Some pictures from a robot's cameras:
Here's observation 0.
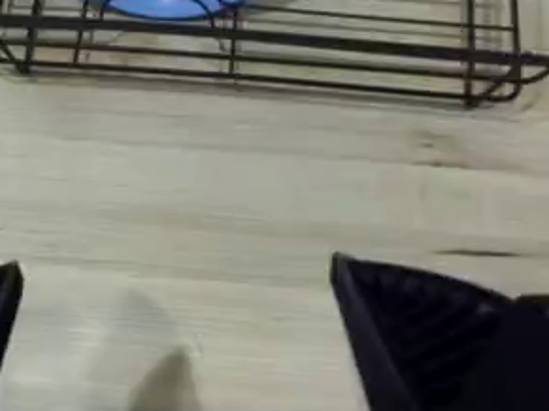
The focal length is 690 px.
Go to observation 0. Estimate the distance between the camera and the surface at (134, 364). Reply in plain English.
Around 43 centimeters.
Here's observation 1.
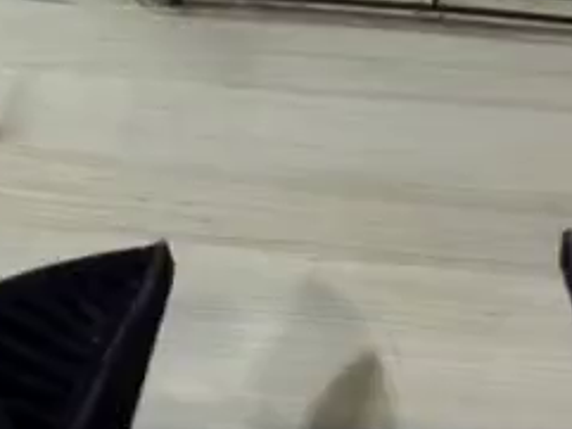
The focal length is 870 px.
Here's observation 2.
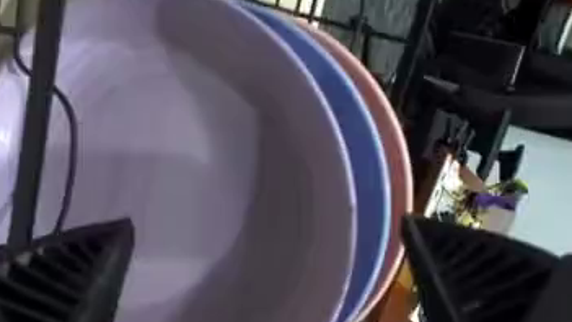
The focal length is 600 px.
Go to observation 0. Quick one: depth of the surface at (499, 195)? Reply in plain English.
Somewhere near 49 centimeters.
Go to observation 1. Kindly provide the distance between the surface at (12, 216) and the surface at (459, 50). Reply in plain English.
My estimate is 26 centimeters.
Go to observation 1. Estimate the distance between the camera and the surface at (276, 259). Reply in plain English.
Approximately 46 centimeters.
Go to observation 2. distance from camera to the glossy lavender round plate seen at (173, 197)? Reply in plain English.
Close to 27 centimeters.
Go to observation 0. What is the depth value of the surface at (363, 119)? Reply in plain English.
The camera is 50 centimeters from the surface at (363, 119).
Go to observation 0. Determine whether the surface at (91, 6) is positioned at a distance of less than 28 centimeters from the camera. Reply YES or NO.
NO
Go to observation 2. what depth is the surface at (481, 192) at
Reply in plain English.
168 centimeters or so.
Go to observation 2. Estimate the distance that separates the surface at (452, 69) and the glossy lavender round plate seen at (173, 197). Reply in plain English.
Roughly 349 centimeters.
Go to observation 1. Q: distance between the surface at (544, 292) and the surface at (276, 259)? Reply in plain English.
14 centimeters or so.
